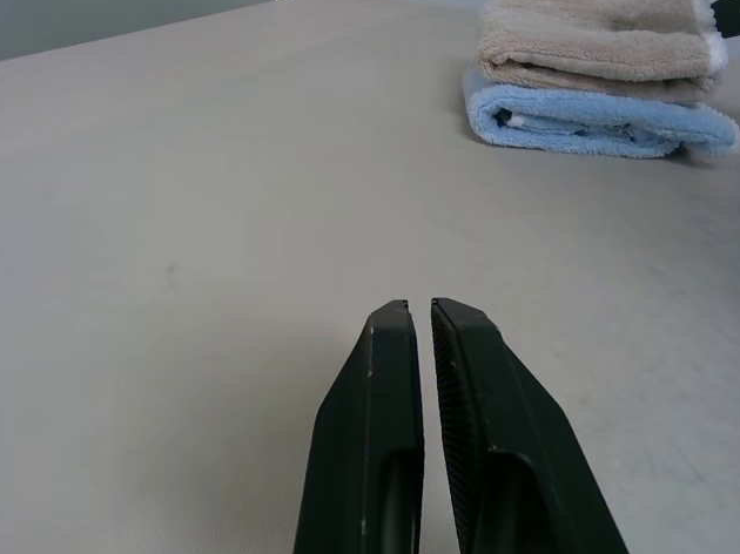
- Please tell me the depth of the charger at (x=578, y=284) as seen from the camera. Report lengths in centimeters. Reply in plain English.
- I'd need a view that shows the charger, and this one doesn't.
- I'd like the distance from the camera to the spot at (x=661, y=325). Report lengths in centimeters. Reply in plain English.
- Estimated at 19.6 centimeters.
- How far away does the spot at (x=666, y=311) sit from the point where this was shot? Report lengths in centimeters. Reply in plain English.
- Approximately 20.3 centimeters.
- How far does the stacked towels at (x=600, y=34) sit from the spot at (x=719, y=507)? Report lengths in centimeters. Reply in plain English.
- Close to 27.7 centimeters.
